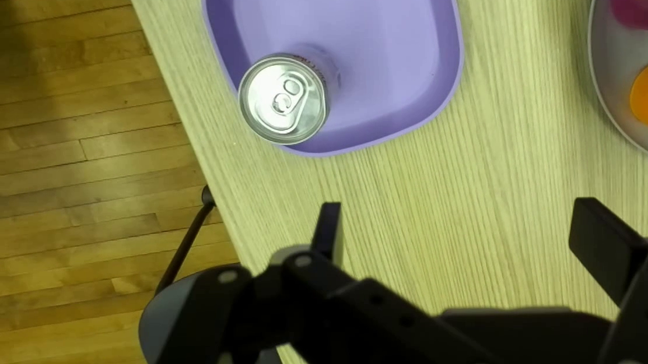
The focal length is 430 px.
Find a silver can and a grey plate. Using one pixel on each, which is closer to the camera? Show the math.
Silver can: pixel (289, 87), depth ~ 26.1 cm
Grey plate: pixel (626, 49), depth ~ 35.5 cm
Compare the depths: 26.1 < 35.5
Closer: silver can
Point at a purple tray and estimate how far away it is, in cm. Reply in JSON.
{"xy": [371, 11], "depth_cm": 34.6}
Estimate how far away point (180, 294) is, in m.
0.775
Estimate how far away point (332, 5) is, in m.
0.345
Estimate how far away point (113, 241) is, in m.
1.252
